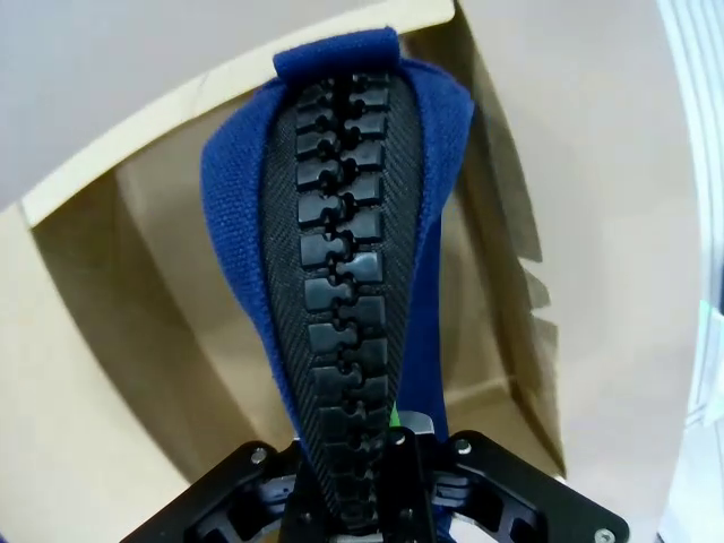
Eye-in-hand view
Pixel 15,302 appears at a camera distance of 13.5 cm.
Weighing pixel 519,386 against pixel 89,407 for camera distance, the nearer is pixel 89,407.
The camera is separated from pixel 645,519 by 36.5 cm.
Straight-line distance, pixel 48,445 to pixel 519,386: 28.4 cm.
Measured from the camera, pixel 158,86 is 18.8 cm away.
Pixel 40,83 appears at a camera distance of 17.7 cm.
